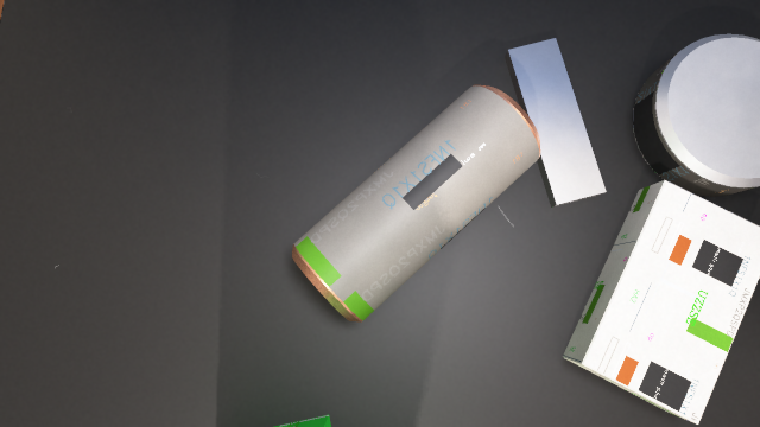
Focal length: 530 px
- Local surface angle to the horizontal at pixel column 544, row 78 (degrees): 0
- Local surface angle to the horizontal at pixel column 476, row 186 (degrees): 37
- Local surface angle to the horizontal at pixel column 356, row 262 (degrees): 9
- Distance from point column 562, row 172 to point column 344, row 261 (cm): 13.7
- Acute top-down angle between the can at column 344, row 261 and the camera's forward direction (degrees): 48
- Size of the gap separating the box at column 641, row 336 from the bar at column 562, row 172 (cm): 1.9
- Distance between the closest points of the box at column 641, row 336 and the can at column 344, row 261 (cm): 6.3
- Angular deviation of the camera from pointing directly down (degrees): 8
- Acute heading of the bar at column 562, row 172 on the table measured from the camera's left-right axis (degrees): 75
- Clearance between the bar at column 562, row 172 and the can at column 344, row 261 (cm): 1.0
